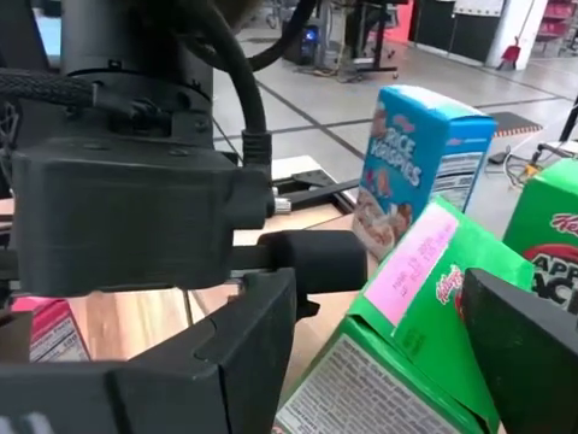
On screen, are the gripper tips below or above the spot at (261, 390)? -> In the photo, the gripper tips are above the spot at (261, 390).
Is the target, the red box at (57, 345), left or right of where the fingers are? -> I'm going with left.
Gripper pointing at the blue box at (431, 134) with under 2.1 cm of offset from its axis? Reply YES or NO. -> NO
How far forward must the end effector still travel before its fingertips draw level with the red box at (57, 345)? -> Something like 131 mm.
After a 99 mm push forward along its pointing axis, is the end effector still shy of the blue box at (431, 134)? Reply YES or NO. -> YES
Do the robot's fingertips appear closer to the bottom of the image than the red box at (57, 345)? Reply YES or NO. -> NO.
